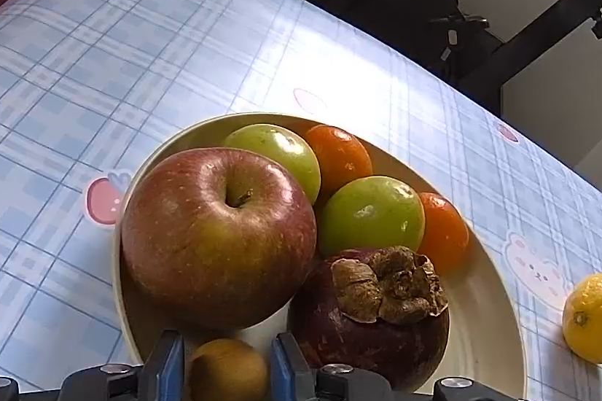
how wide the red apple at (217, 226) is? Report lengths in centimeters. 6 cm
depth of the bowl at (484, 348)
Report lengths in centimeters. 23 cm
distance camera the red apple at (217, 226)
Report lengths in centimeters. 16 cm
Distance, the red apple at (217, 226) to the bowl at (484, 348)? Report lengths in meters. 0.16 m
